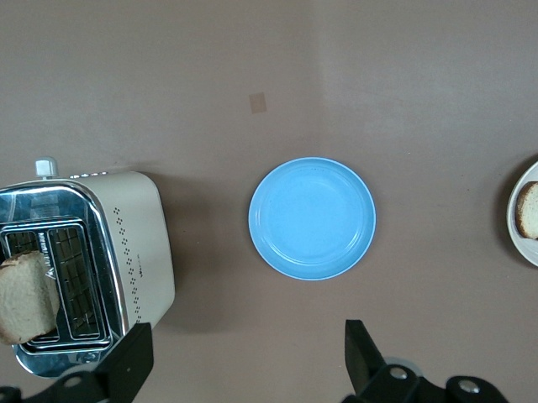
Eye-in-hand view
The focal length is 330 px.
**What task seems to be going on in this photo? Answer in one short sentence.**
A robot or hand-held gripper seems to be handling slices of bread around a toaster and plates.

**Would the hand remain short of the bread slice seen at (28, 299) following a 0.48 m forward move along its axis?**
No.

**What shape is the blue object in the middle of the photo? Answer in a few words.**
Round, like a disc

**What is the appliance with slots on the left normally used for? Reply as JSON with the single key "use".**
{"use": "toasting bread"}

